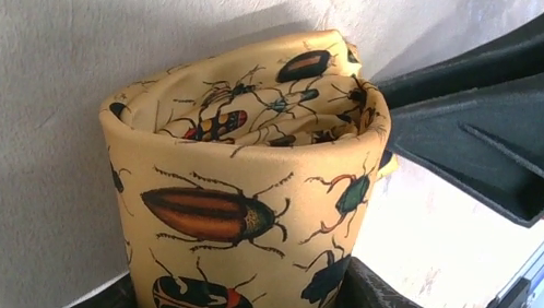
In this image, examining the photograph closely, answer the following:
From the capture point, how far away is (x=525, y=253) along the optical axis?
53.2 centimetres

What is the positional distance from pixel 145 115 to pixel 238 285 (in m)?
0.051

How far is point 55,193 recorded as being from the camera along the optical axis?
0.128 m

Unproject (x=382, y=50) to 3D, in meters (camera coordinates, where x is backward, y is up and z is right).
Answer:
(-0.215, 0.046, 0.050)

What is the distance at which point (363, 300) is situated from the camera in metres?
0.107

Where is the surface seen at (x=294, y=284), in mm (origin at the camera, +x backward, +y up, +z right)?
(-102, -29, 5)

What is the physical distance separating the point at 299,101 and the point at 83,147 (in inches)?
2.64

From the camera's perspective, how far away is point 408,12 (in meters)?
0.220

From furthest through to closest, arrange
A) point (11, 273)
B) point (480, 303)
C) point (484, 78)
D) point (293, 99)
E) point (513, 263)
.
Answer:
point (513, 263) → point (480, 303) → point (484, 78) → point (293, 99) → point (11, 273)

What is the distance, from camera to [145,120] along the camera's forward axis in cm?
12.2

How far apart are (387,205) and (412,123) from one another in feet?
0.280

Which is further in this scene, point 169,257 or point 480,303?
point 480,303

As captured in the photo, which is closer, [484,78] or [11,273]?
[11,273]

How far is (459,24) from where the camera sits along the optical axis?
0.258 m

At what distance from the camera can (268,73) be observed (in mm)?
152

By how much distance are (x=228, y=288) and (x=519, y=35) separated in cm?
17.0

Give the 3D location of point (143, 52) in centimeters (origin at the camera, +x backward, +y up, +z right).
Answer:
(-13.5, 2.8, -3.6)

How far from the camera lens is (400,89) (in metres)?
0.206

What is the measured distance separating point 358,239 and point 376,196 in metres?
0.025

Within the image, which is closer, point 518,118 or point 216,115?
point 216,115

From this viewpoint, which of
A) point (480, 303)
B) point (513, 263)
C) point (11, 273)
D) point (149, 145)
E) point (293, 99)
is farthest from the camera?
point (513, 263)

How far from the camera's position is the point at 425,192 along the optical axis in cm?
29.0
